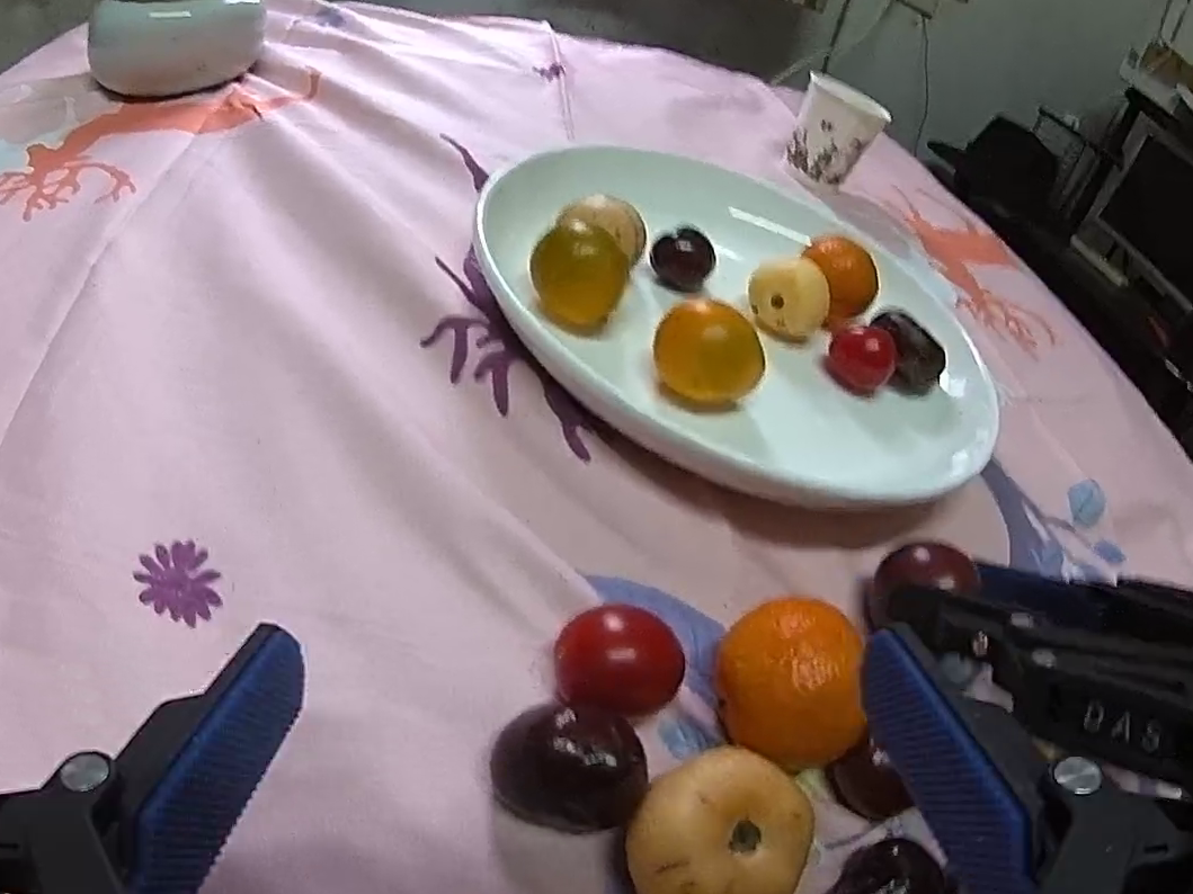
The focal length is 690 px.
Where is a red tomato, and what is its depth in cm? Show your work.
Pixel: (620, 659)
Edges: (555, 645), (684, 672)
Apparent size = sqrt((684 - 555)^2 + (672 - 645)^2) = 132 px
Real size: about 3.3 cm
Distance = focal length * real size / apparent size = 690 * 3.3 / 132 = 17.2 cm
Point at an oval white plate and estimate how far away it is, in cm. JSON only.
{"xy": [801, 440], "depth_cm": 26.7}
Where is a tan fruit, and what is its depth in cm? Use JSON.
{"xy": [720, 837], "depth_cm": 12.7}
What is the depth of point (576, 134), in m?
0.460
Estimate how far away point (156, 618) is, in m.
0.152
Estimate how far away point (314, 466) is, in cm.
20.3
